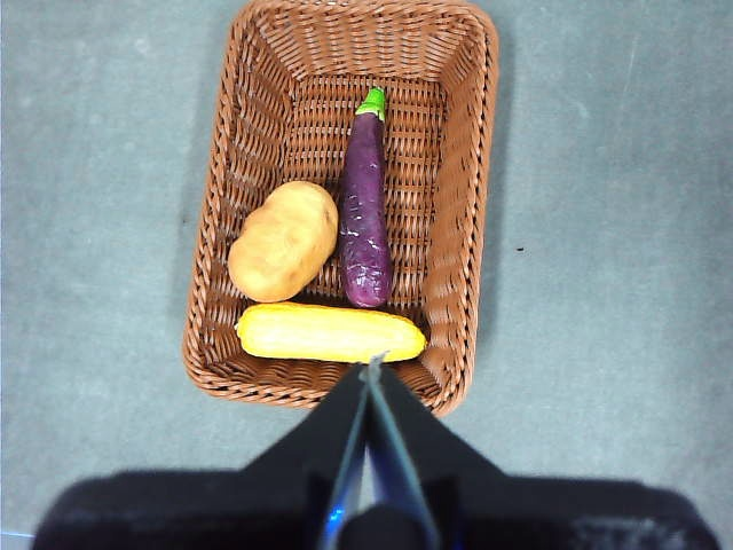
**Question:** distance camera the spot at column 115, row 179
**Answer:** The spot at column 115, row 179 appears at a camera distance of 44 cm.

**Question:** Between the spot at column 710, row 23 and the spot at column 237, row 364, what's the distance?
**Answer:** distance from the spot at column 710, row 23 to the spot at column 237, row 364 is roughly 47 cm

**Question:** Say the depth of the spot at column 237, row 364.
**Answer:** The range from the camera to the spot at column 237, row 364 is 36 cm.

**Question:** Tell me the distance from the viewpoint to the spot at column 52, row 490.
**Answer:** The spot at column 52, row 490 lies at roughly 40 cm from the camera.

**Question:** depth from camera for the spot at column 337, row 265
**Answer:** From where the picture was taken, the spot at column 337, row 265 is about 40 cm away.

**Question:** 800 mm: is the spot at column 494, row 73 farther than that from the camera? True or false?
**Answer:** false

